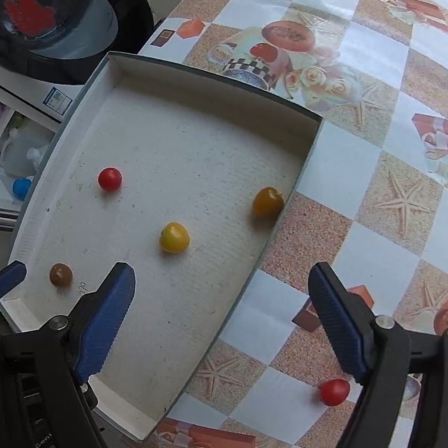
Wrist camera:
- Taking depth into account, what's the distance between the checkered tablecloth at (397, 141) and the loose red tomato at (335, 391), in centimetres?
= 19.9
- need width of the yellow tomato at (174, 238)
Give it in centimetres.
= 2.2
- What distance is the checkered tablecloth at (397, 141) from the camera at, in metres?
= 0.186
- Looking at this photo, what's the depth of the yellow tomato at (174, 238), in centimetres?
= 18.8
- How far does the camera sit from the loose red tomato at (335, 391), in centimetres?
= 14.7
